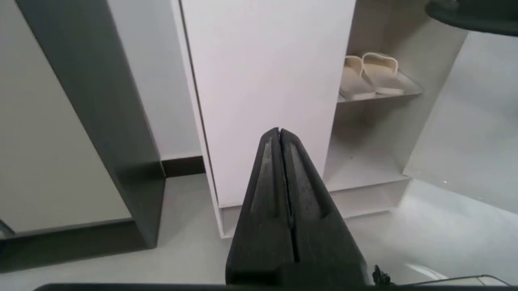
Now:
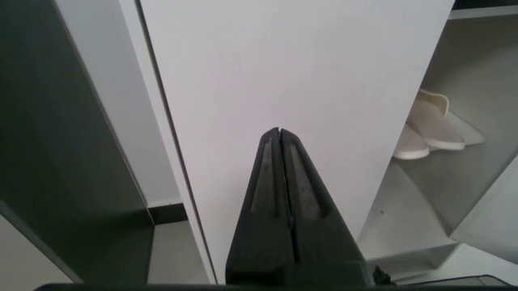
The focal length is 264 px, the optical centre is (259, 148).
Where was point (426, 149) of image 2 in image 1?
[372, 93]
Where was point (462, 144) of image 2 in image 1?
[402, 90]
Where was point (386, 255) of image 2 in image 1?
[351, 187]
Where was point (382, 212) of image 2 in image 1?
[351, 158]
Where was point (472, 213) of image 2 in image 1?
[415, 150]
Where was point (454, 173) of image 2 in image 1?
[404, 121]
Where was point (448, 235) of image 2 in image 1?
[401, 173]
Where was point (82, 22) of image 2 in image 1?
[119, 0]
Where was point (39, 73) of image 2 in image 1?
[94, 32]
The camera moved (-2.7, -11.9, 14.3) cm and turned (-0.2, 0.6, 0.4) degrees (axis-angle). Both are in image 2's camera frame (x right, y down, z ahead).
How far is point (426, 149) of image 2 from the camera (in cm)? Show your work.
In image 1: (372, 93)
Lens distortion: small
Without the rotation = (372, 93) rotated by (0.2, -0.6, -0.4) degrees = (368, 92)
Parallax in x = 368 - 426 = -58 px
Pixels from centre = 368 - 259 = 109 px
Depth = (focal length × move right - pixels from centre × move ahead) / parallax = (264 × (-2.7) - 109 × 14.3) / (-58) = (-712.8 - 1558.7) / (-58) = -2271.5 / (-58) = 39.2 cm
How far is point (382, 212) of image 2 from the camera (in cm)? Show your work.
In image 1: (351, 158)
Lens distortion: small
Without the rotation = (351, 158) rotated by (0.2, -0.6, -0.4) degrees = (348, 156)
Parallax in y = 156 - 212 = -56 px
Pixels from centre = 156 - 148 = 8 px
Depth = (focal length × move down - pixels from centre × move ahead) / parallax = (264 × (-11.9) - 8 × 14.3) / (-56) = (-3141.6 - 114.4) / (-56) = -3256 / (-56) = 58.1 cm
